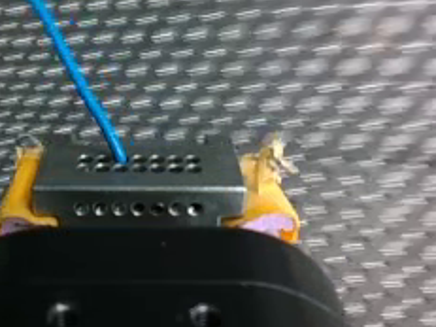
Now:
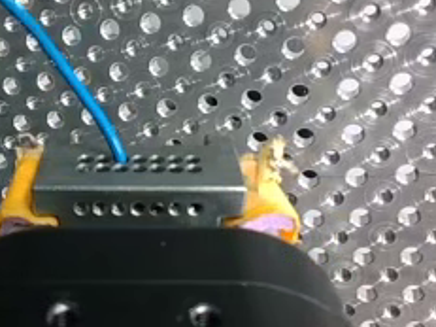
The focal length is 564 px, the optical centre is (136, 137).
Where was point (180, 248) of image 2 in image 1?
on the gripper
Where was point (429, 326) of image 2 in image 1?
out of view
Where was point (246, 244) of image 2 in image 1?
on the gripper
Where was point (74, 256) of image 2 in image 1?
on the gripper
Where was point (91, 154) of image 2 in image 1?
on the gripper
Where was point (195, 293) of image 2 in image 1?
on the gripper
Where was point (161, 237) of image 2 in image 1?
on the gripper
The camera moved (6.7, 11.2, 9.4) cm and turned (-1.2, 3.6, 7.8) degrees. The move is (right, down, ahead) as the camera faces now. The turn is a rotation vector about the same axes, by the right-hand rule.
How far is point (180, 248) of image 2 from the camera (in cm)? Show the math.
Same point in image 1: it moves with the camera, so can't triangulate
Estimated depth ~ 8.4 cm
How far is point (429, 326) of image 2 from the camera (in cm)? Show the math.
Same point in image 1: out of view, so can't triangulate
Estimated depth ~ 26.5 cm
